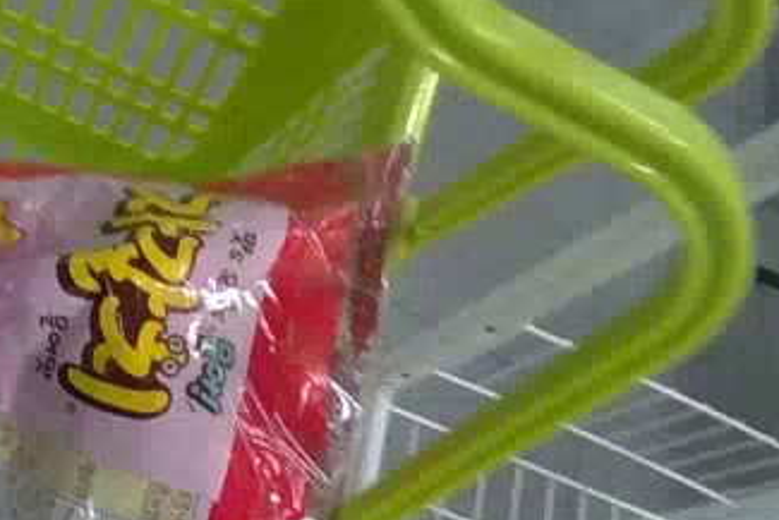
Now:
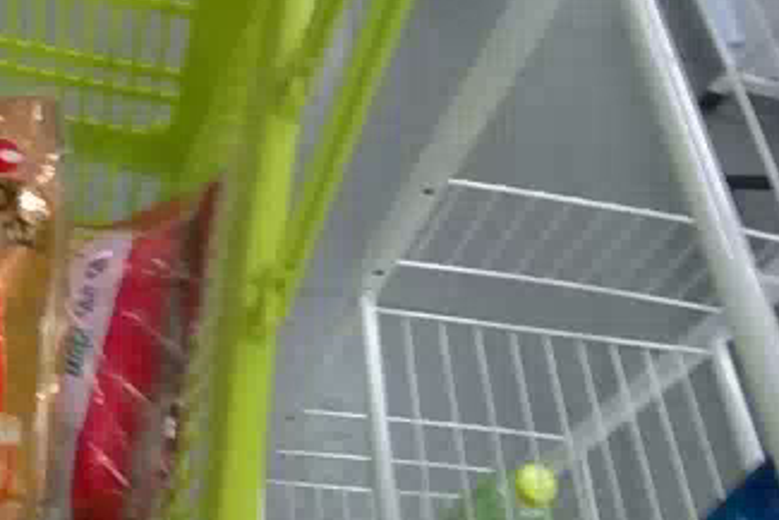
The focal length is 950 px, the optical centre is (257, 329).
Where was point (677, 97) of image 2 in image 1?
out of view
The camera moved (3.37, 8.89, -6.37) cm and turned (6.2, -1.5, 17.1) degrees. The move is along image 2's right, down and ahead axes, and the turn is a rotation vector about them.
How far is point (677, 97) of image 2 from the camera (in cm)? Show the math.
Same point in image 1: out of view, so can't triangulate
Depth ~ 30.8 cm
